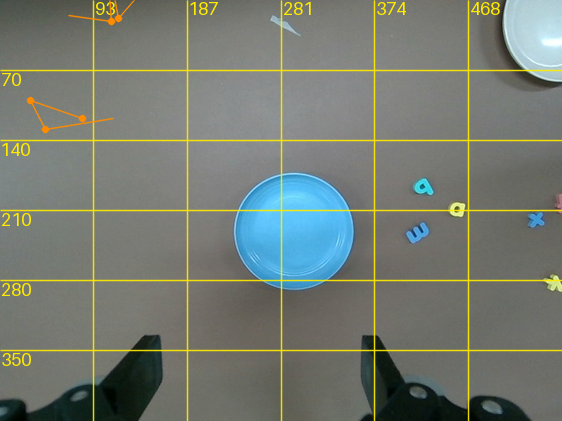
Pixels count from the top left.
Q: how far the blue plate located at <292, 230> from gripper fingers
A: 42.1cm
